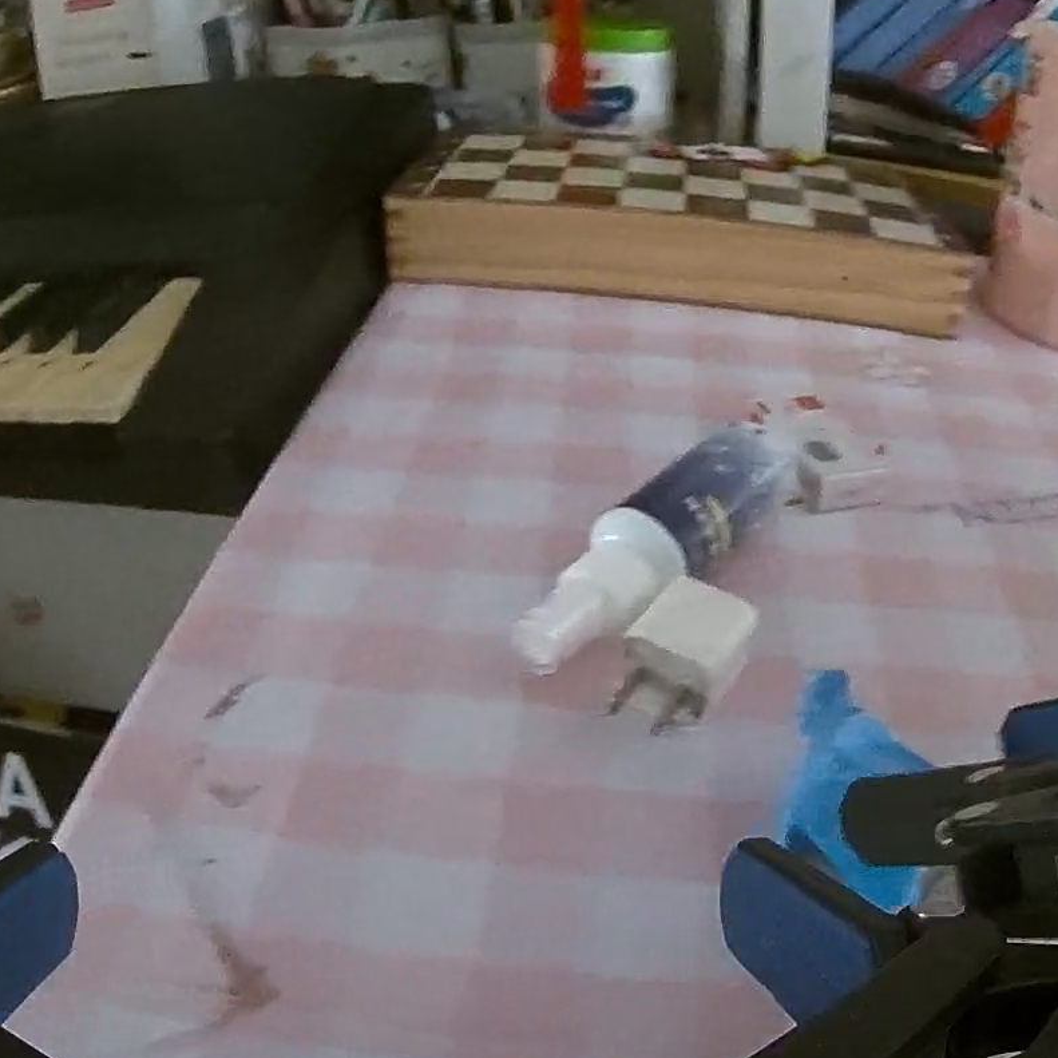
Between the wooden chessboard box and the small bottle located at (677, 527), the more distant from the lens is the wooden chessboard box.
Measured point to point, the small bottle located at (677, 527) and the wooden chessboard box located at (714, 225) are 22.5 cm apart.
